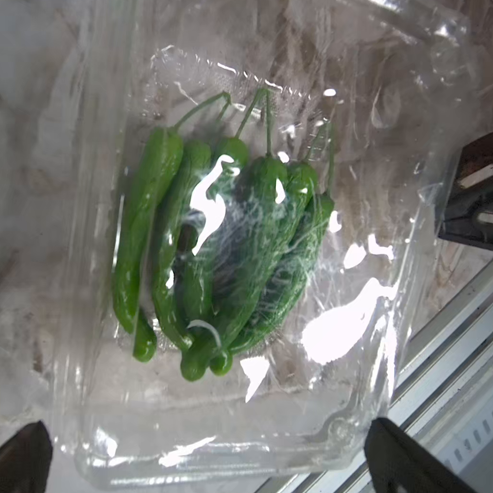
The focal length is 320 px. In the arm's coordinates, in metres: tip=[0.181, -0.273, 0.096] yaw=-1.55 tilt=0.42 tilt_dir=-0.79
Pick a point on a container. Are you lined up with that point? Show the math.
Container: at (316, 29)
Where the gripper would land: (170, 342)
Error right in the image ≈ 0.083 m
Error up in the image ≈ 0.141 m
Image right, in the arm's axes = (cos(yaw), sin(yaw)) = (cos(-1.55), sin(-1.55)) = (0.021, -1.000)
Image up, in the arm's axes = (-sin(yaw), cos(yaw)) = (1.000, 0.021)
Move = error right × image right + error up × image up = 0.083 × (0.021, -1.000) + 0.141 × (1.000, 0.021) = (0.143, -0.080) m
Goal = tip + move = (0.181, -0.273) + (0.143, -0.080) = (0.324, -0.353) m
Length of the move = √(0.143² + (-0.080)²) = 0.164 m
Lined up (within 0.02 m)? 0.164 ≥ 0.02, so no
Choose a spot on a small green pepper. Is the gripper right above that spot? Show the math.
Small green pepper: at (162, 157)
Where the gripper would land: (170, 342)
Error right in the image ≈ -0.001 m
Error up in the image ≈ 0.079 m
Image right, in the arm's axes = (cos(yaw), sin(yaw)) = (cos(-1.55), sin(-1.55)) = (0.021, -1.000)
Image up, in the arm's axes = (-sin(yaw), cos(yaw)) = (1.000, 0.021)
Move = error right × image right + error up × image up = -0.001 × (0.021, -1.000) + 0.079 × (1.000, 0.021) = (0.079, 0.003) m
Goal = tip + move = (0.181, -0.273) + (0.079, 0.003) = (0.260, -0.270) m
Length of the move = √(0.079² + 0.003²) = 0.079 m
Lined up (within 0.02 m)? 0.079 ≥ 0.02, so no
